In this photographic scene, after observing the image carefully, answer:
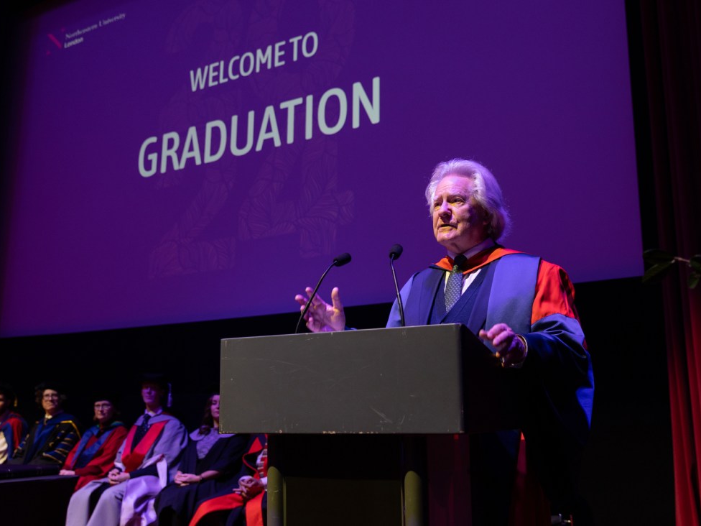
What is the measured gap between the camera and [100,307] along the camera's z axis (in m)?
5.26

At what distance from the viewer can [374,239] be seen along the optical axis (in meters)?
4.15

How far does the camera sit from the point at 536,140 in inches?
148

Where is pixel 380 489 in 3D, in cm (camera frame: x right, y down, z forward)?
(6, 44, 143)

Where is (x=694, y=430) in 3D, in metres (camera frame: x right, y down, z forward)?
(1.56, 0.76, 3.34)

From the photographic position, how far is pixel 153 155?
5.20 meters

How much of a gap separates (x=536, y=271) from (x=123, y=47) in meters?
4.58

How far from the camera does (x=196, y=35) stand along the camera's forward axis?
521 cm

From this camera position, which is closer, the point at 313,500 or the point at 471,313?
the point at 313,500

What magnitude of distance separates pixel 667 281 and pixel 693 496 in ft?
3.20

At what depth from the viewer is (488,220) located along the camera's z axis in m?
2.32

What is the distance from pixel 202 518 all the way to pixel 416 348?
10.5 ft

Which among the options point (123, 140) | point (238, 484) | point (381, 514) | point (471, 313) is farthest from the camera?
point (123, 140)

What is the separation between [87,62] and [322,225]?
2.86 metres

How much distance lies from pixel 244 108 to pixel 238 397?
3565mm

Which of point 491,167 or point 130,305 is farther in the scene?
point 130,305

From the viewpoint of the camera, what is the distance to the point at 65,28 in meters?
6.19

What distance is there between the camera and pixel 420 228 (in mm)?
4003

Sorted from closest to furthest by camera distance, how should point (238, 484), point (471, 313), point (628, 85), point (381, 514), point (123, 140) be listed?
point (381, 514) → point (471, 313) → point (628, 85) → point (238, 484) → point (123, 140)

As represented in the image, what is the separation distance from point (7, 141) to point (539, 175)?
15.9 ft

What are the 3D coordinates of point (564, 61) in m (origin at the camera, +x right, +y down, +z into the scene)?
(1.09, -1.03, 3.75)

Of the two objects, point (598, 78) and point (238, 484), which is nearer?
point (598, 78)

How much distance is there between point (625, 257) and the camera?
11.4 ft
